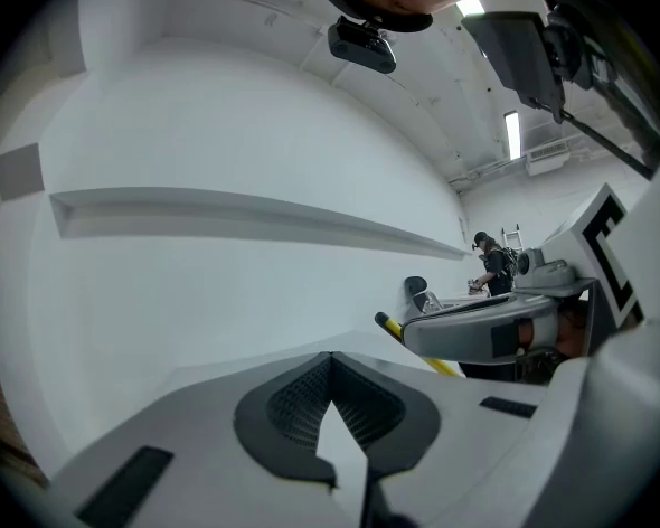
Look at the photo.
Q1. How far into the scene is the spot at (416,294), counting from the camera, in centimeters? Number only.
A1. 140.9

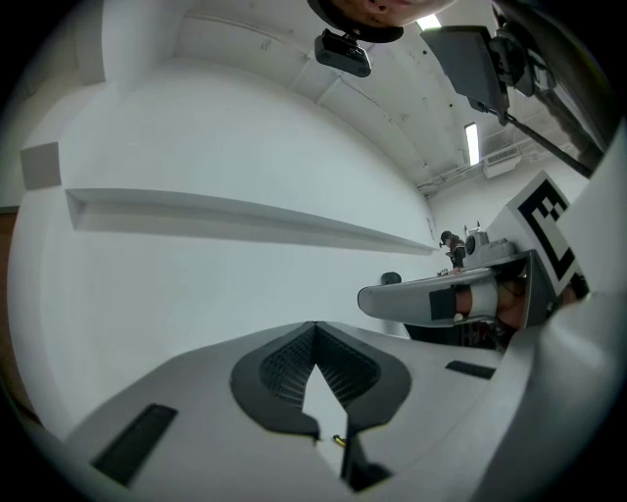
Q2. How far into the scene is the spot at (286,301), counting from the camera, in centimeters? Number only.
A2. 82.8

